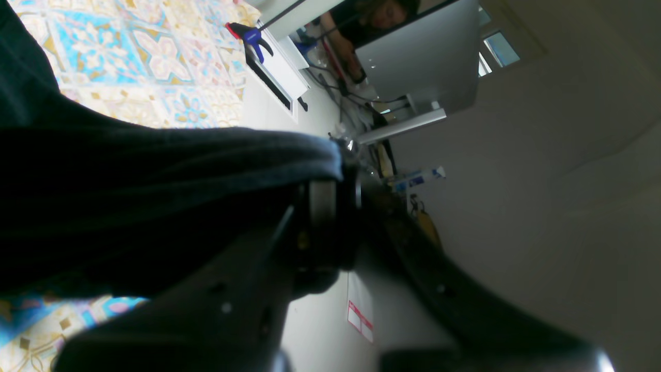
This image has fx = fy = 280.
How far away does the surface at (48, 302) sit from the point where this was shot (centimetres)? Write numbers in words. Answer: twenty-one centimetres
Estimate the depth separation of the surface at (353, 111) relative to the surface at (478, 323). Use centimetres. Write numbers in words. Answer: one hundred thirty centimetres
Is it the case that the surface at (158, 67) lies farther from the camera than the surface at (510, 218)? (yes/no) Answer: no
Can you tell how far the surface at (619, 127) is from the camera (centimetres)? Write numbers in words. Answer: one hundred forty-four centimetres
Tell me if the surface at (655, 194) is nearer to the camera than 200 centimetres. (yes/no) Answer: yes
